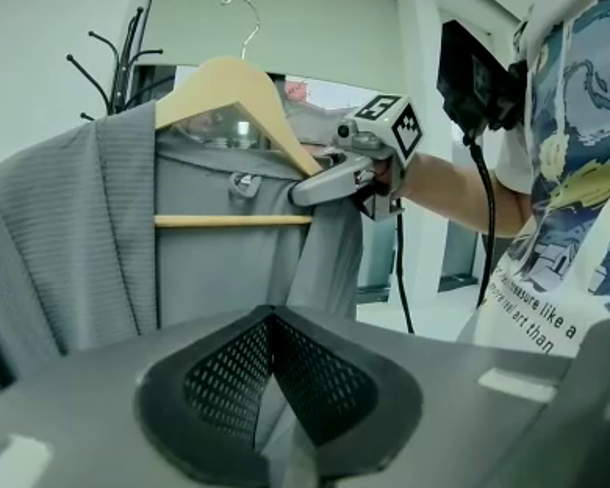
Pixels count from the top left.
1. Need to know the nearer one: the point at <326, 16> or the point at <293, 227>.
the point at <293, 227>
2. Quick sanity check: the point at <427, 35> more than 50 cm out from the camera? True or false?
true
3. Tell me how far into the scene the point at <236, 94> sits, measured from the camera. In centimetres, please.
18.1 cm
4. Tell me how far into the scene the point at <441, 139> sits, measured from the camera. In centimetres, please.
114.2 cm
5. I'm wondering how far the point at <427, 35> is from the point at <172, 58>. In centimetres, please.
146.6 cm
